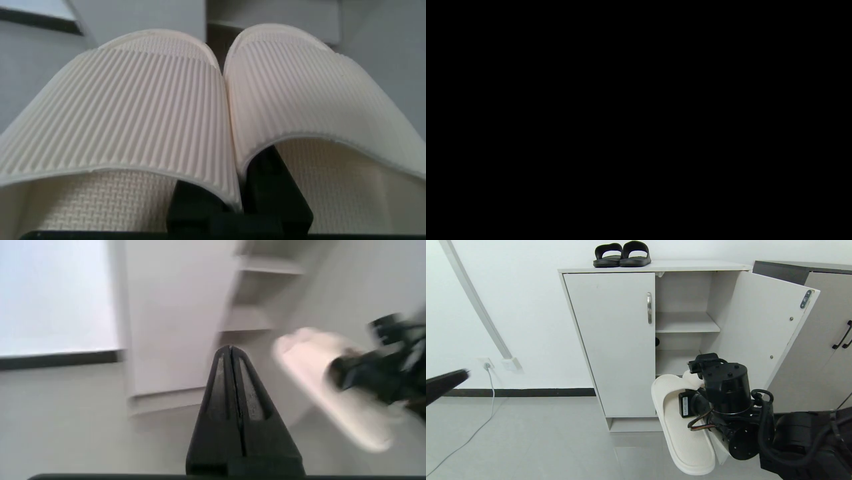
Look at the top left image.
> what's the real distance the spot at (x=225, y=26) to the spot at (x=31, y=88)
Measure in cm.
41.5 cm
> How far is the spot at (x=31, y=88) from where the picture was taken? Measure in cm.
43.9 cm
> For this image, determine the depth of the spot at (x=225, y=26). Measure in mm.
449 mm
